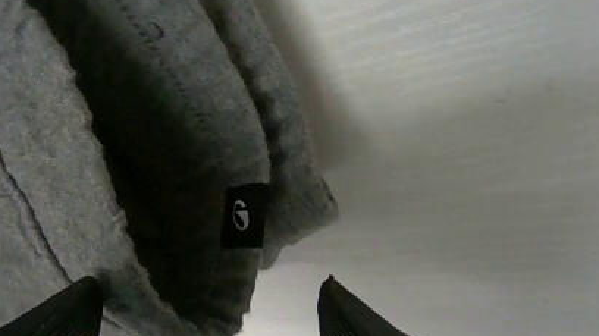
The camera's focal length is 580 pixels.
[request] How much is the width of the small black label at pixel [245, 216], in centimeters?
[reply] 1.2 centimeters.
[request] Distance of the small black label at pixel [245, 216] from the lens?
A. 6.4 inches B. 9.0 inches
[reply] A.
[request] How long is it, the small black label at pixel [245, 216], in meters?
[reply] 0.018 meters.
